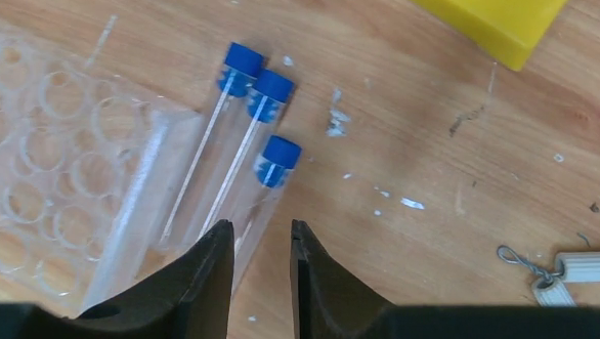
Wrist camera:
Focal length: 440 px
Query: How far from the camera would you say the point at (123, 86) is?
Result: Roughly 163 millimeters from the viewpoint.
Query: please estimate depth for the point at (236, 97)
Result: That's 159 millimeters.
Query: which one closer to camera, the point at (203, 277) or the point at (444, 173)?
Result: The point at (203, 277) is closer to the camera.
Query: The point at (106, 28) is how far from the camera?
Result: The depth is 162 millimeters.
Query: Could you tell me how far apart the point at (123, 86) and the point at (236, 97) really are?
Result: approx 44 millimeters
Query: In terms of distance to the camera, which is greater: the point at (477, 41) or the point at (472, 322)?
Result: That's the point at (477, 41).
